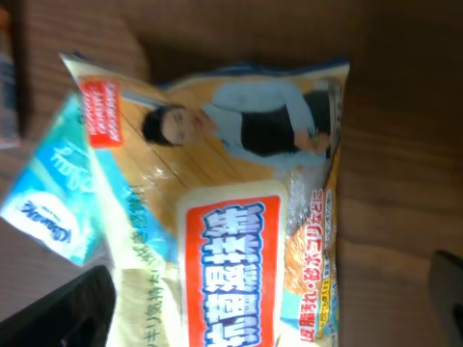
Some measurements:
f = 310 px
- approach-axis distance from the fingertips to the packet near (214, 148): 0.047 metres
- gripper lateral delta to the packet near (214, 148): 0.019 metres left
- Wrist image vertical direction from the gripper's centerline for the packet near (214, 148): Up
